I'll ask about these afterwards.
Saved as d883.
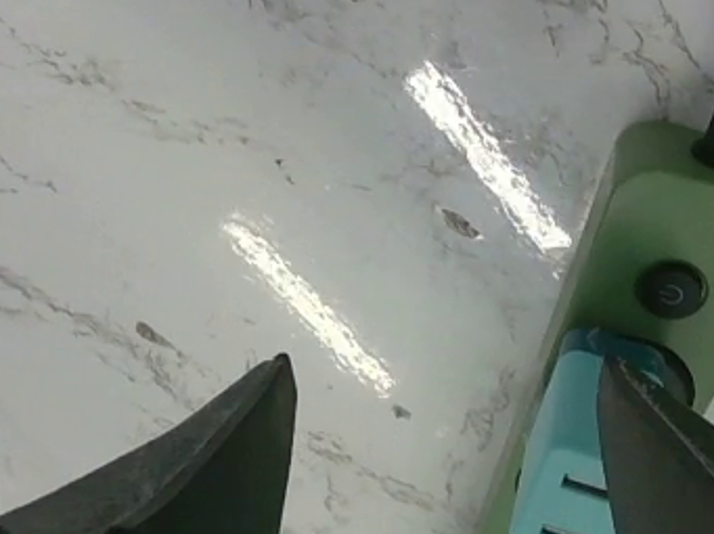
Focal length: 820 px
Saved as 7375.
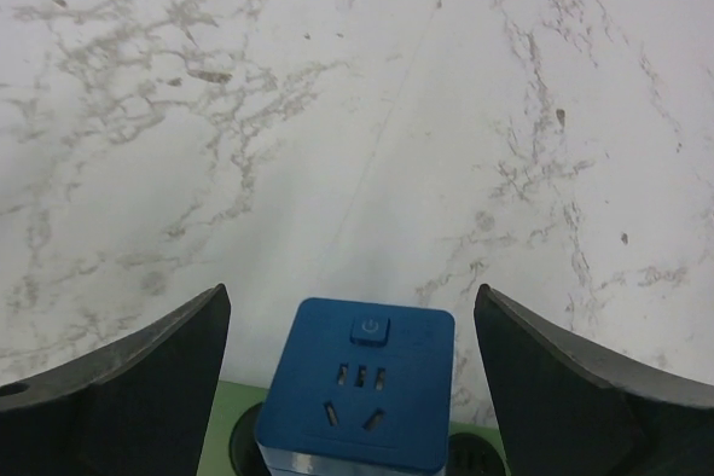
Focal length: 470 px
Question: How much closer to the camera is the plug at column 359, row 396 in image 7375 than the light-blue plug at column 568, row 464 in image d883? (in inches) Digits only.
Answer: 1.2

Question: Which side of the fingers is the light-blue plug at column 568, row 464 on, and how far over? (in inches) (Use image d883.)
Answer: 1.1 right

